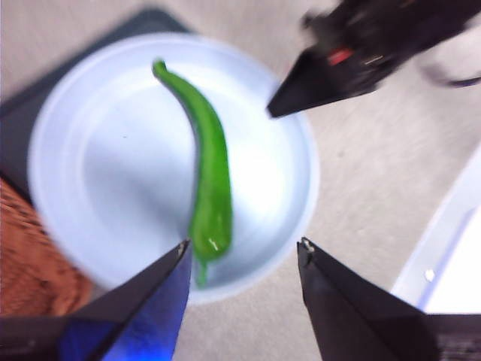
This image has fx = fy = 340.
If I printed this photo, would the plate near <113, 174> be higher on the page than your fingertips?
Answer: Yes.
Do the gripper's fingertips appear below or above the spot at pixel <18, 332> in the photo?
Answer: Above.
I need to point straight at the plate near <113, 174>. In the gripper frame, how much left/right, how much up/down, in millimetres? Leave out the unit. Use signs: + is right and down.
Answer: [-107, 20]
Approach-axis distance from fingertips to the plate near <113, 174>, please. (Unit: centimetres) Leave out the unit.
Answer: 15
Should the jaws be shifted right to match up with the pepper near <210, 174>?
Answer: No.
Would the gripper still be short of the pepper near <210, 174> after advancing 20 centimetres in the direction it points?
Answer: No.
